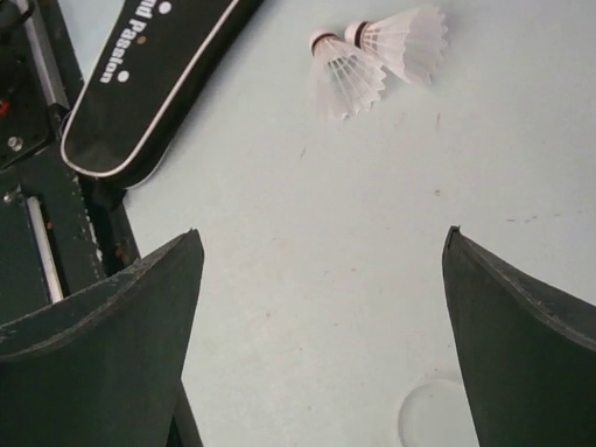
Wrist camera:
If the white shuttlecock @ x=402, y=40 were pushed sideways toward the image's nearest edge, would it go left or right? right
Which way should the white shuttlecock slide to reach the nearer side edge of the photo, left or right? right
